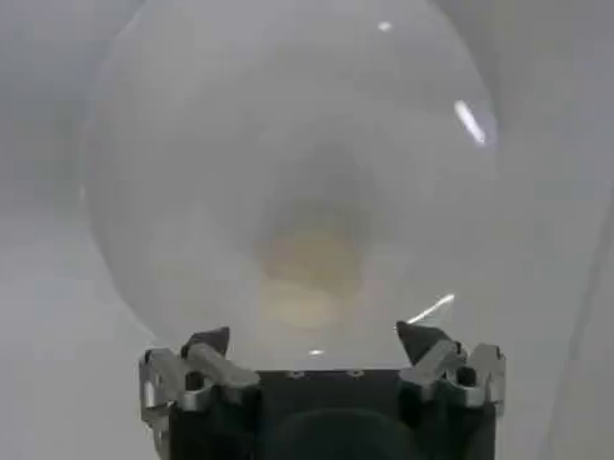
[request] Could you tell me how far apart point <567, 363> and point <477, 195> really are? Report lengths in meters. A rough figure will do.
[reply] The Euclidean distance from point <567, 363> to point <477, 195> measures 0.21 meters.
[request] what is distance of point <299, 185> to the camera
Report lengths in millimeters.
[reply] The depth of point <299, 185> is 307 millimeters.
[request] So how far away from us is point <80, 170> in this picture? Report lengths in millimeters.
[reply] Point <80, 170> lies at roughly 263 millimeters from the camera.
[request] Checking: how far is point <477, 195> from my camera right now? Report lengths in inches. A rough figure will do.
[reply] Looking through the camera, point <477, 195> is about 14 inches away.
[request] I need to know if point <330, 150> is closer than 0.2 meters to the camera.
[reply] No.
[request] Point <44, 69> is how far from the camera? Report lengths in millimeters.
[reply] Along the camera's viewing axis, point <44, 69> is 252 millimeters out.
